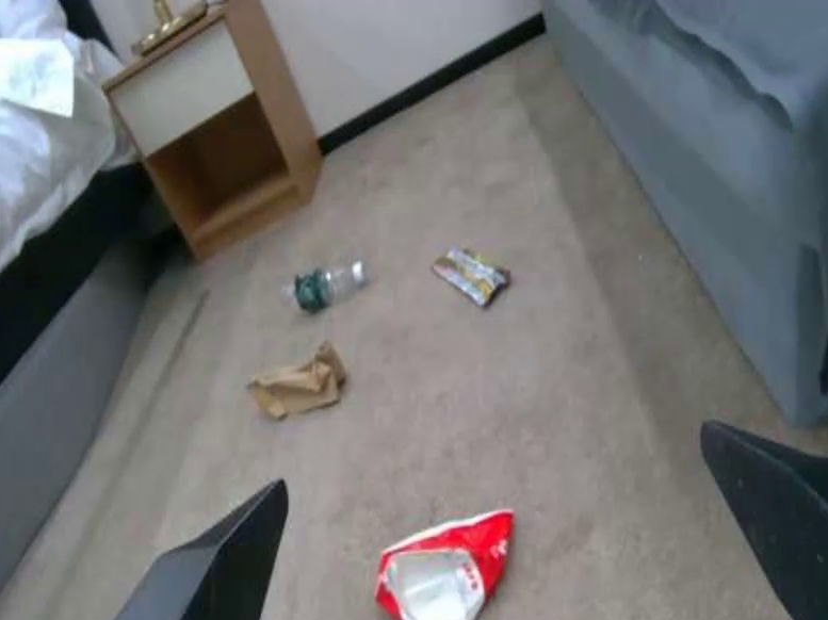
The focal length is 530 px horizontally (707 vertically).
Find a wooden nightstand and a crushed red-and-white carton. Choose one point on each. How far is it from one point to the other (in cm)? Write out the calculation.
Wooden nightstand: pixel (208, 104), depth ≈ 142.3 cm
Crushed red-and-white carton: pixel (439, 573), depth ≈ 54.6 cm
Offset across the image ≈ 97.2 cm
Depth offset = 142.3 - 54.6 = 87.7 cm
Straight-line distance = sqrt(offset across the image^2 + depth offset^2) = sqrt(97.2^2 + 87.7^2) = 130.9 cm
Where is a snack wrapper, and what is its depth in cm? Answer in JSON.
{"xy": [460, 267], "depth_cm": 96.8}
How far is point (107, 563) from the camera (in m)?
0.857
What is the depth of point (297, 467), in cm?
81.3
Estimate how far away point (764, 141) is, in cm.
37.6
